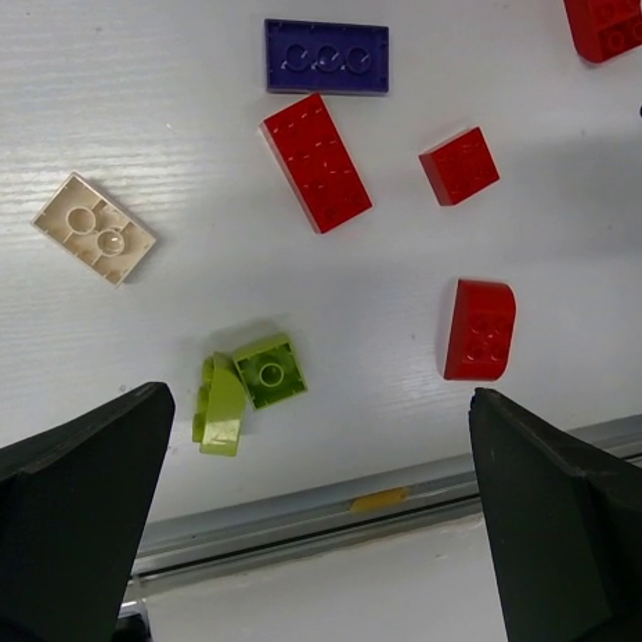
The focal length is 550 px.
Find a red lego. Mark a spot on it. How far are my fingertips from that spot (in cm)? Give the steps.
Where the fingertips would meet: at (314, 398), depth ~ 14.9 cm
Red lego: at (300, 132), depth ~ 27.0 cm
Ahead = object depth - fingertip depth = 27.0 - 14.9 = 12.1 cm
Right of the fingertips ~ -1.2 cm
Down from the fingertips ~ -11.9 cm
Distance = sqrt(ahead**2 + right**2 + down**2) = sqrt(12.1**2 + (-1.2)**2 + (-11.9)**2) = 17.0 cm
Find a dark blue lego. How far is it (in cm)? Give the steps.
Pixel: (341, 58)
Edge pixels: (267, 55), (387, 58)
Apparent size = sqrt((387 - 267)**2 + (58 - 55)**2) = 120 px
Physical size ~ 6.2 cm
Depth = focal length * physical size / apparent size = 550 * 6.2 / 120 = 28.4 cm
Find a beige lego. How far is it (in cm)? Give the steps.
Pixel: (79, 217)
Edge pixels: (75, 255), (115, 205)
Apparent size = sqrt((115 - 75)**2 + (255 - 205)**2) = 64 px
Physical size ~ 3.0 cm
Depth = focal length * physical size / apparent size = 550 * 3.0 / 64 = 25.8 cm
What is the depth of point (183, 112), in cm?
27.1
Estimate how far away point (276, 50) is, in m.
0.268
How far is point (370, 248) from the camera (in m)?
0.311
